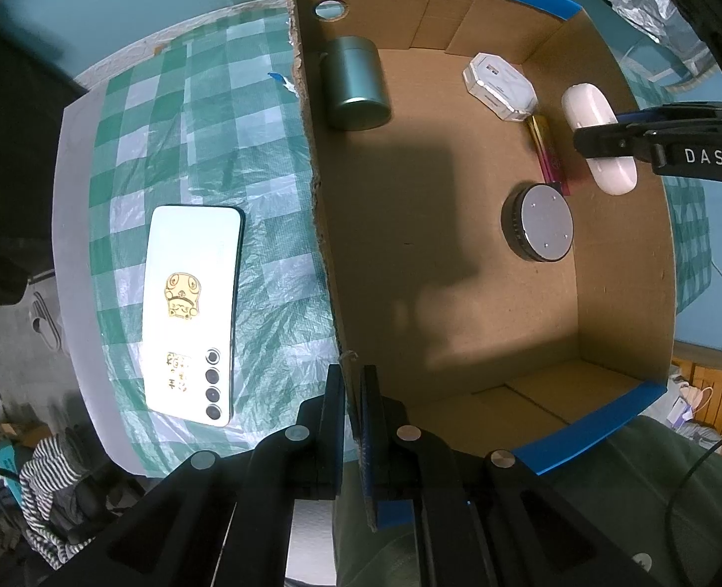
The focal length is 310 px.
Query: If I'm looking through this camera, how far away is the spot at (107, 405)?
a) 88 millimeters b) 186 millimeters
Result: b) 186 millimeters
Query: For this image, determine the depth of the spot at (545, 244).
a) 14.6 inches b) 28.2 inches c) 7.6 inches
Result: c) 7.6 inches
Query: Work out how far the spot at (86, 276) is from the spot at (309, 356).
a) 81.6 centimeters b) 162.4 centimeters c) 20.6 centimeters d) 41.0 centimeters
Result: c) 20.6 centimeters
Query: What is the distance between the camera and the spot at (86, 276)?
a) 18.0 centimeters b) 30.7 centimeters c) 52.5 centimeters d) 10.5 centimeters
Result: a) 18.0 centimeters
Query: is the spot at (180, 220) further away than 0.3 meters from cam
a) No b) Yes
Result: a) No
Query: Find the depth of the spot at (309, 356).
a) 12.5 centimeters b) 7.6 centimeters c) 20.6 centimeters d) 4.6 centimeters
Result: c) 20.6 centimeters
